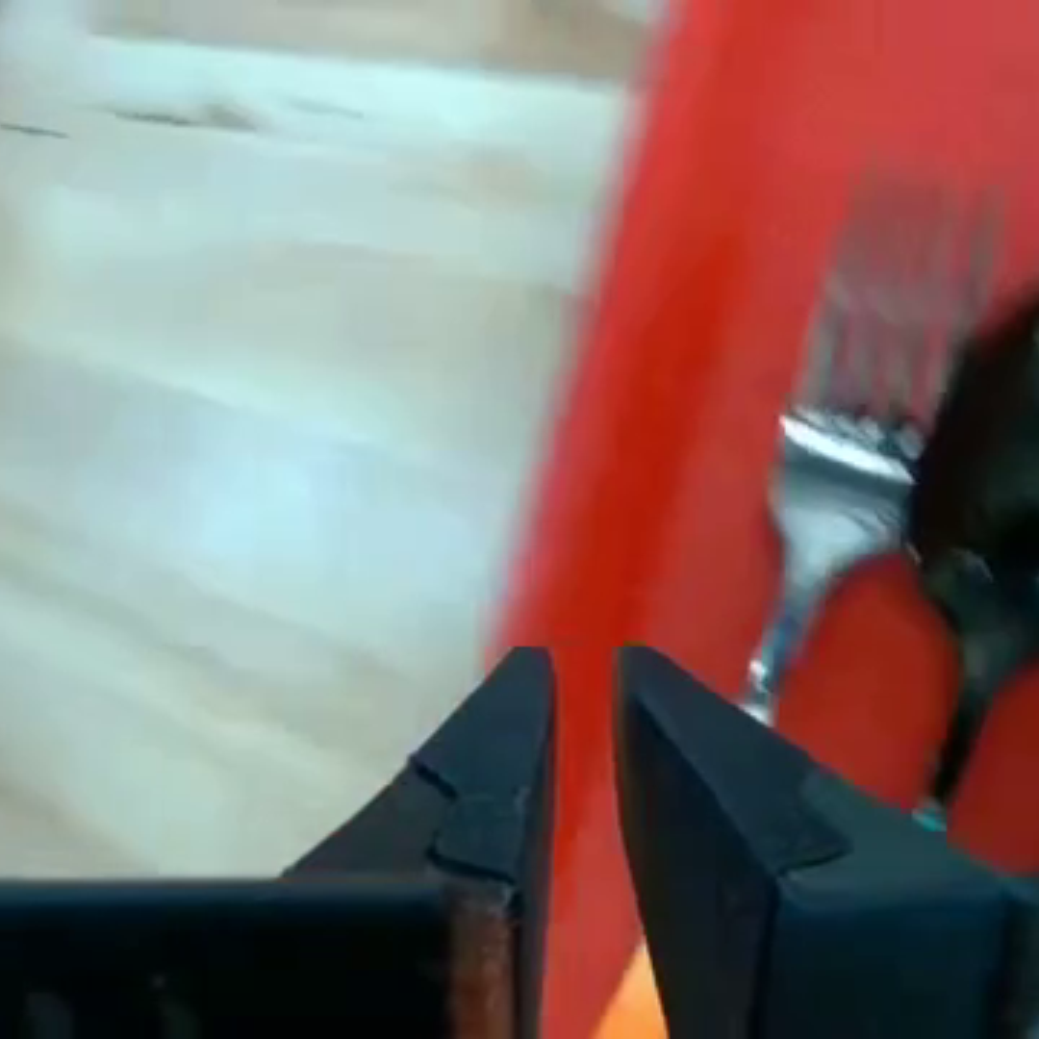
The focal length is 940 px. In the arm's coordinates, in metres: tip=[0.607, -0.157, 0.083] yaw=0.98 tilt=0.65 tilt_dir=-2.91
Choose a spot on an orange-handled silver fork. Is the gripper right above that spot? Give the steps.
Orange-handled silver fork: at (867, 434)
Where the gripper would land: (761, 641)
Offset right in the picture ≈ 0.020 m
Offset up in the picture ≈ 0.038 m
Picture right, in the arm's axes = (cos(yaw), sin(yaw)) = (cos(0.98), sin(0.98)) = (0.557, 0.830)
Picture up, in the arm's axes = (-sin(yaw), cos(yaw)) = (-0.830, 0.557)
Move = offset right × picture right + offset up × picture up = 0.020 × (0.557, 0.830) + 0.038 × (-0.830, 0.557) = (-0.020, 0.038) m
New position = tip + move = (0.607, -0.157) + (-0.020, 0.038) = (0.587, -0.119) m
Length of the move = √((-0.020)² + 0.038²) = 0.043 m
Lined up (within 0.02 m)? 0.043 ≥ 0.02, so no
